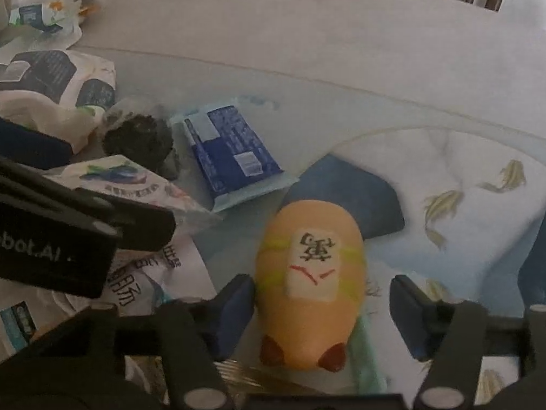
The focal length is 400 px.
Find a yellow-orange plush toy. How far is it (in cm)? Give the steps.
Location: (311, 252)
Edge pixels: (307, 368), (313, 200)
Apparent size = sqrt((313 - 307)^2 + (368 - 200)^2) = 168 px
True size ≈ 6.7 cm
Distance = focal length * true size / apparent size = 400 * 6.7 / 168 = 16.0 cm
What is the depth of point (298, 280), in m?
0.146
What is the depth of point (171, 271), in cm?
17.8
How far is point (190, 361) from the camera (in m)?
0.065
